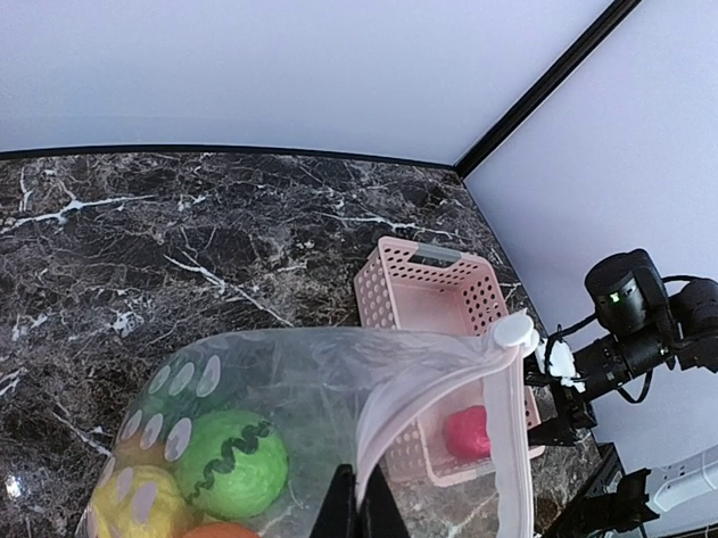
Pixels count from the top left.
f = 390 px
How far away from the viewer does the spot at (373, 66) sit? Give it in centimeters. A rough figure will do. 54 cm.
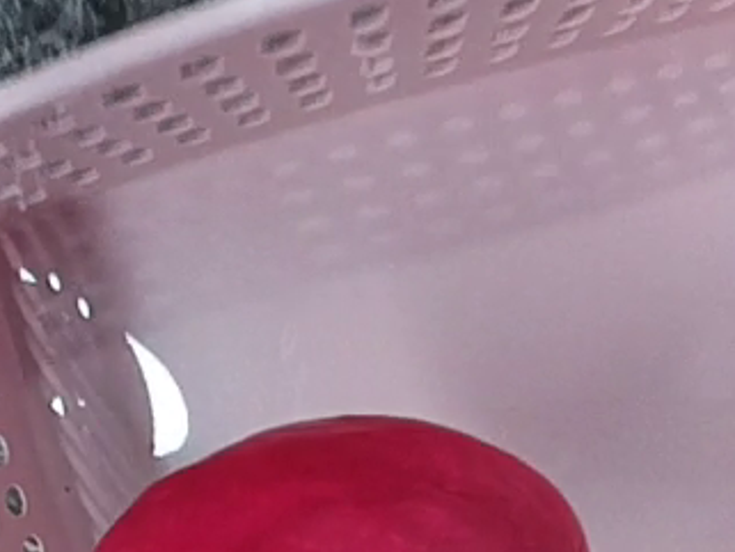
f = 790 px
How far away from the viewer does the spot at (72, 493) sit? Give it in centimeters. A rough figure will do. 21 cm.
